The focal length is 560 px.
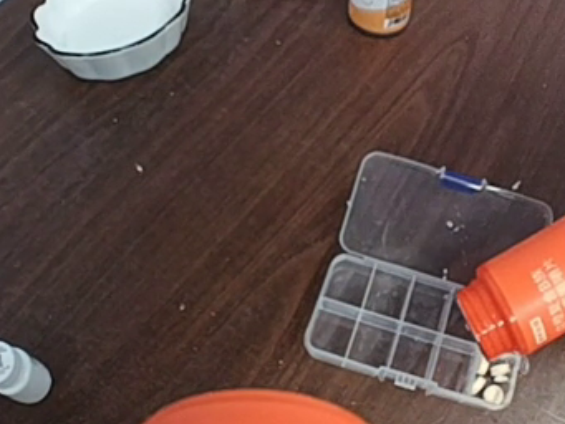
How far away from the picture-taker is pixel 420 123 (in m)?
0.409

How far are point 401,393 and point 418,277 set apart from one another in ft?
0.232

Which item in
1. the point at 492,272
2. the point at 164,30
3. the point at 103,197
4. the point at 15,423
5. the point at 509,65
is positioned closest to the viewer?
the point at 492,272

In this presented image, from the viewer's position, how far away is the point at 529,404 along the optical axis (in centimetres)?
30.4

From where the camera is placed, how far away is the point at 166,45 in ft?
1.411

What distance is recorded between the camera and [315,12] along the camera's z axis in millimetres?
473

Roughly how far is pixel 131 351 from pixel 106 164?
14.5cm

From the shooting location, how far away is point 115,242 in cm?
36.7

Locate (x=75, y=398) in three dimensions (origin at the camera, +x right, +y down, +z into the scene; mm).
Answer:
(-127, 115, 314)

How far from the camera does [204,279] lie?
35.3cm

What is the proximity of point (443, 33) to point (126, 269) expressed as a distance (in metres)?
0.326

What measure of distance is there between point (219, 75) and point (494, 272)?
0.275 meters

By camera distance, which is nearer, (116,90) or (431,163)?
(431,163)

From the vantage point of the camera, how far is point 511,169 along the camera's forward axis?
387mm

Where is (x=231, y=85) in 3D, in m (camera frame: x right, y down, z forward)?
(-0.040, -0.100, 0.432)

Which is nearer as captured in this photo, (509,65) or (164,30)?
(164,30)

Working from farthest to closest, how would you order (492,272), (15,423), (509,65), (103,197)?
1. (509,65)
2. (103,197)
3. (15,423)
4. (492,272)

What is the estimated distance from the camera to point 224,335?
33.3 cm

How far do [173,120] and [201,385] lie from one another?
0.202 meters

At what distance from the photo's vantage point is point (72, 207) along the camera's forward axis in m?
0.381

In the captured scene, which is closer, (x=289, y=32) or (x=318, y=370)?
(x=318, y=370)

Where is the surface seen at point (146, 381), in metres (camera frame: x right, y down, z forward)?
(-0.082, 0.103, 0.320)

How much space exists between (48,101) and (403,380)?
0.349 metres
